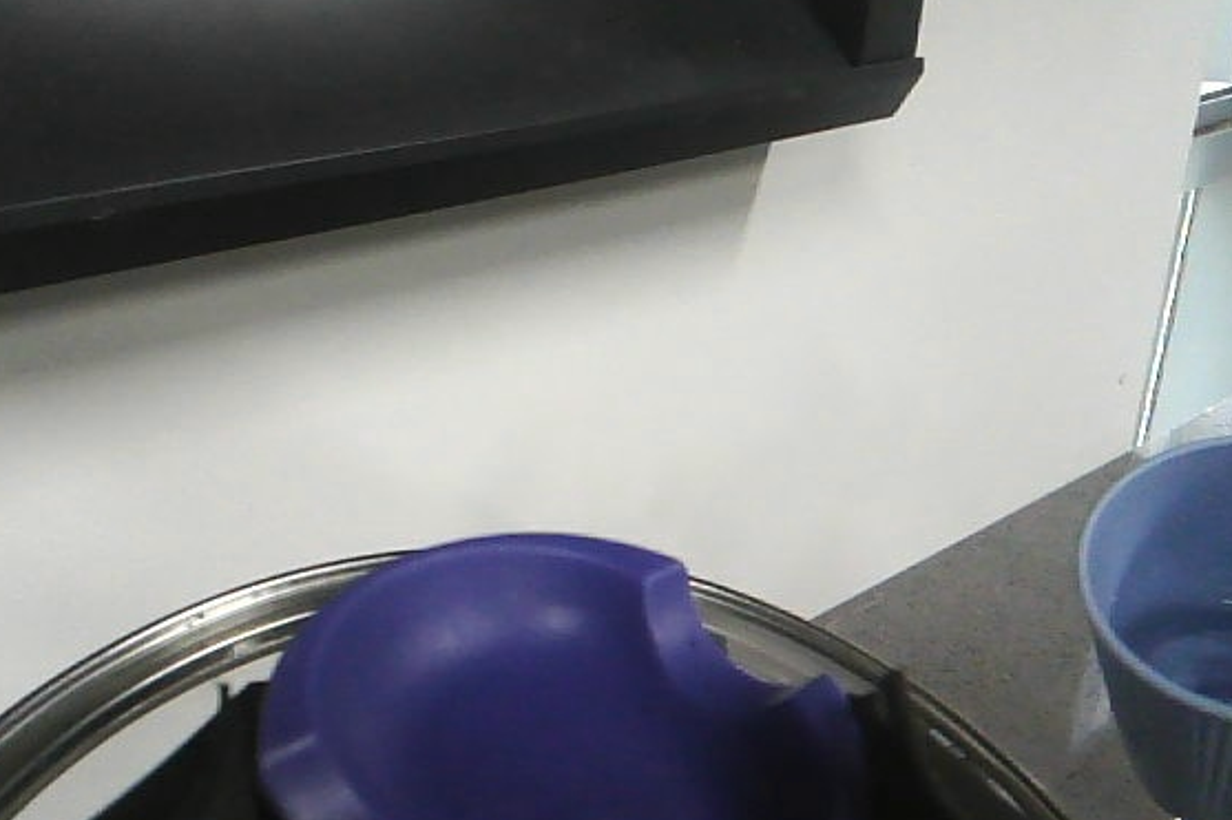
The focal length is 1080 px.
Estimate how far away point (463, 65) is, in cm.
34.6
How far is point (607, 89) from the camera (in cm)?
37.5
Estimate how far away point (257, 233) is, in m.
0.315
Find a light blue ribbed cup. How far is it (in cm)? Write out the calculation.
Location: (1182, 538)
Opposite edges: (1178, 449), (1178, 816)
Size in pixels = 816 - 449 = 367 px
True size: about 10.1 cm
Distance = focal length * true size / size in pixels = 1080 * 10.1 / 367 = 29.7 cm
